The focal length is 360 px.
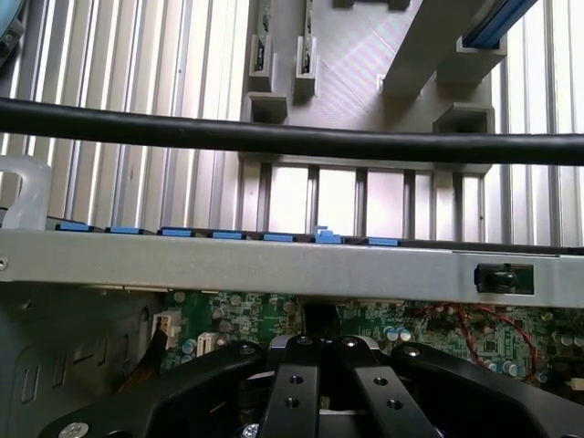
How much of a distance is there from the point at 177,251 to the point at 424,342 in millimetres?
212

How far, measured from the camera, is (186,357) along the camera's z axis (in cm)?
25.4

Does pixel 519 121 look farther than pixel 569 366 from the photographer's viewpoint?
Yes

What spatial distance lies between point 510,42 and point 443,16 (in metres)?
0.159

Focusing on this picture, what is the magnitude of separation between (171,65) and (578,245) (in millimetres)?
369

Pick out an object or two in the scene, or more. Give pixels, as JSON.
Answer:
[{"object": "thick black cable", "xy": [292, 137]}]

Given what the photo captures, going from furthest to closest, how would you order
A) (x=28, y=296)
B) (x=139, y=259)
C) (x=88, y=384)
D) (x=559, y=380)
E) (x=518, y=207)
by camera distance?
1. (x=518, y=207)
2. (x=559, y=380)
3. (x=88, y=384)
4. (x=28, y=296)
5. (x=139, y=259)

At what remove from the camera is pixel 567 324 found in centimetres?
26.1

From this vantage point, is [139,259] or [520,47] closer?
[139,259]

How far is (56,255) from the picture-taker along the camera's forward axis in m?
0.115

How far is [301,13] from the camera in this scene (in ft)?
1.003

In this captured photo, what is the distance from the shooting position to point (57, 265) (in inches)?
4.52

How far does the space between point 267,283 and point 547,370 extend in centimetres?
25.4

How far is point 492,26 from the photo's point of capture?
0.243 meters

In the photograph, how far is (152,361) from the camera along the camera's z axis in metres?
0.200

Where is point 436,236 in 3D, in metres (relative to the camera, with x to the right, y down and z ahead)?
(0.118, 0.011, 0.290)

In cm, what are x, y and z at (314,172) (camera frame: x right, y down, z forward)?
(1.9, -4.2, 29.7)

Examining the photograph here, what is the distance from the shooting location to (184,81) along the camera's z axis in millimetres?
303
